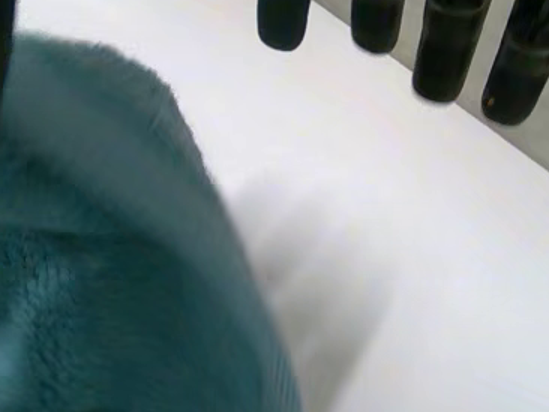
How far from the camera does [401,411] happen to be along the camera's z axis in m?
0.255

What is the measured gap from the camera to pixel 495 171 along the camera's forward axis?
1.727 feet

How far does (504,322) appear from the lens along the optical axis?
1.123ft

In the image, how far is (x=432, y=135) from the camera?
0.527 meters

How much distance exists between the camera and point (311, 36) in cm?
55.6
